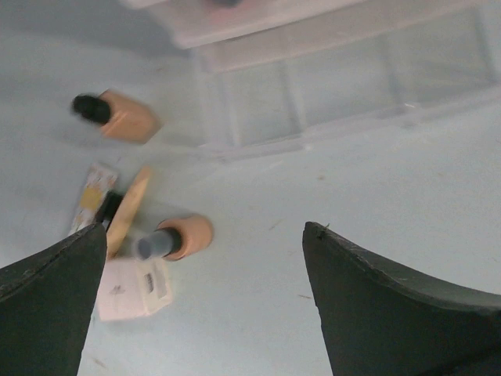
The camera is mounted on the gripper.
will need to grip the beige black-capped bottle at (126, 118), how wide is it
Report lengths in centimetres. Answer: 4.2 centimetres
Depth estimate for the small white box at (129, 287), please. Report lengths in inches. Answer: 12.2 inches
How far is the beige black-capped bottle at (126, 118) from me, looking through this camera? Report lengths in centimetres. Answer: 29.8 centimetres
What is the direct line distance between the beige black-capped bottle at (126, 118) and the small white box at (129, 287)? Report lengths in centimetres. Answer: 15.4 centimetres
